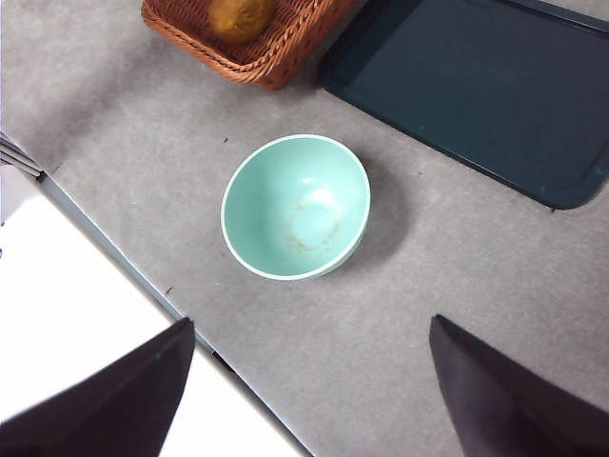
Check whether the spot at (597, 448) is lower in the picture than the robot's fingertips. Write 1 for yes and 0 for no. 1.
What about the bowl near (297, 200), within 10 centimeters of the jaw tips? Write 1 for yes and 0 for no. 0
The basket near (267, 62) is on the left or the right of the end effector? My answer: left.
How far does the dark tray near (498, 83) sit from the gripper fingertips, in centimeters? The dark tray near (498, 83) is 33.1 centimeters away.
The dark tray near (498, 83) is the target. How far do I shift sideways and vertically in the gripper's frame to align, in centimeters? You'd move 15.9 centimeters right and 5.3 centimeters up.
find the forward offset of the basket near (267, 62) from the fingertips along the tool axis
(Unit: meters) The basket near (267, 62): 0.299 meters.
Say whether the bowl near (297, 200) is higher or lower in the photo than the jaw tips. The bowl near (297, 200) is higher in the photo.
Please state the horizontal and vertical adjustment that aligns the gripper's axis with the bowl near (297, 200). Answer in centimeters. Move the gripper 1.4 centimeters left and 4.5 centimeters down.
